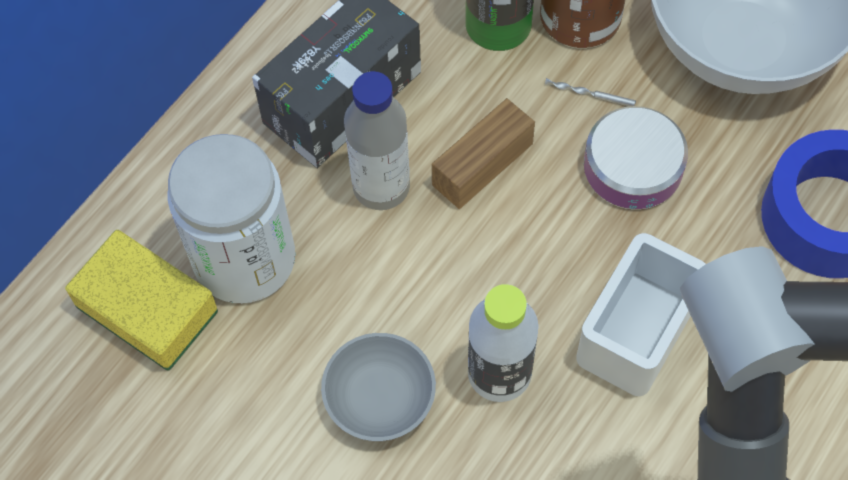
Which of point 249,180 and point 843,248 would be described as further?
point 843,248

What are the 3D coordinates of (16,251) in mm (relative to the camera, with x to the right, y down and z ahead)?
(-431, 12, 1533)

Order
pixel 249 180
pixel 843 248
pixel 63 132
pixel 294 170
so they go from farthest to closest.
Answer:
pixel 63 132 → pixel 294 170 → pixel 843 248 → pixel 249 180

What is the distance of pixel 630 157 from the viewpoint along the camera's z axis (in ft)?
3.955

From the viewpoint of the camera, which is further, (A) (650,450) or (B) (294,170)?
(B) (294,170)

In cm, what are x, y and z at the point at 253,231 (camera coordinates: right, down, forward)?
(-12.8, -0.6, 108.4)

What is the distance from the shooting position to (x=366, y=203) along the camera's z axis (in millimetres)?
1223

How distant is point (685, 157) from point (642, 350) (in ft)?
0.553

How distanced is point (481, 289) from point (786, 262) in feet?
0.833

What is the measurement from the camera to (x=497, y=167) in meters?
1.225

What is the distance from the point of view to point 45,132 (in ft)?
4.778

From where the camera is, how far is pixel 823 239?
115.5 centimetres

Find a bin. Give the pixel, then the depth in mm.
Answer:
[637, 315], 1178 mm

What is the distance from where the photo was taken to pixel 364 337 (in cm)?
115.2

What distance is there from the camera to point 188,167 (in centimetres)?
108.7

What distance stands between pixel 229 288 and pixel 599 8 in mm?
394

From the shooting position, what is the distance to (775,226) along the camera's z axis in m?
1.185

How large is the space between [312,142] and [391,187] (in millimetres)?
77
